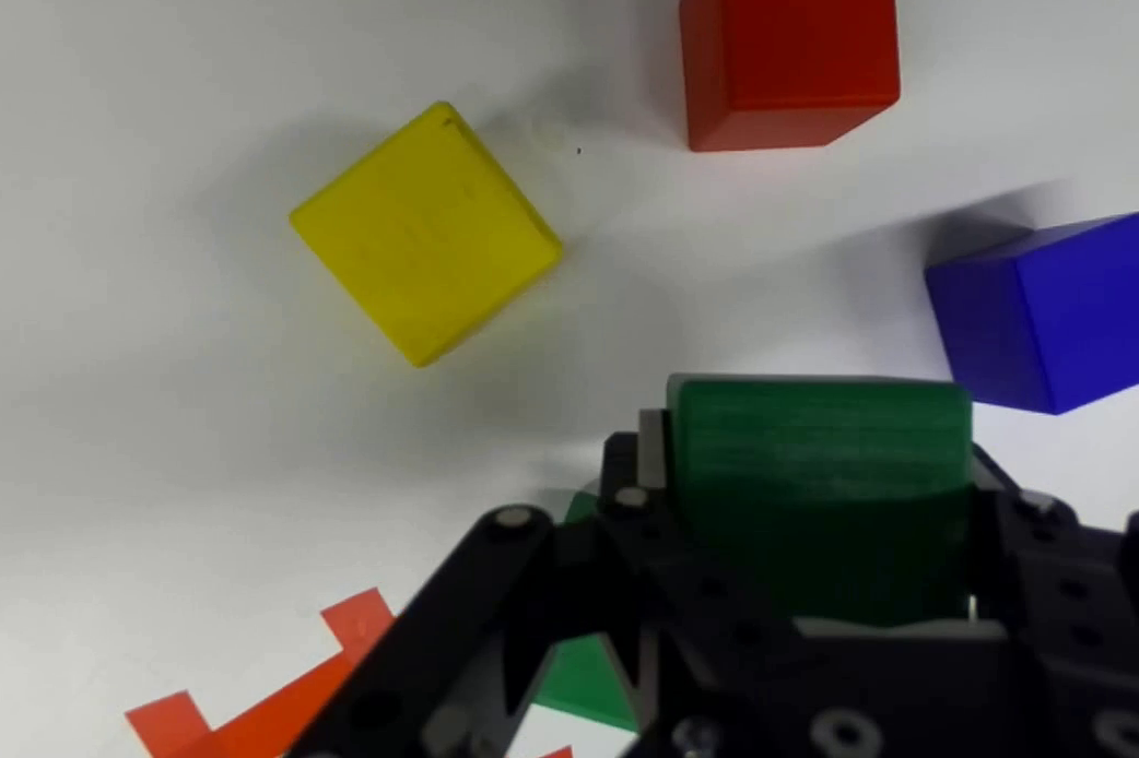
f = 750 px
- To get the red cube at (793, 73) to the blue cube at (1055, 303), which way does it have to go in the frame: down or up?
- Down.
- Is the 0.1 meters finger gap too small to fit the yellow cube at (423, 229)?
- No.
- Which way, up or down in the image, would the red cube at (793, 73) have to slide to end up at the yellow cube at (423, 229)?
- Down.
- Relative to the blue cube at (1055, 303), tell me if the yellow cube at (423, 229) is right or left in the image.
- Left.
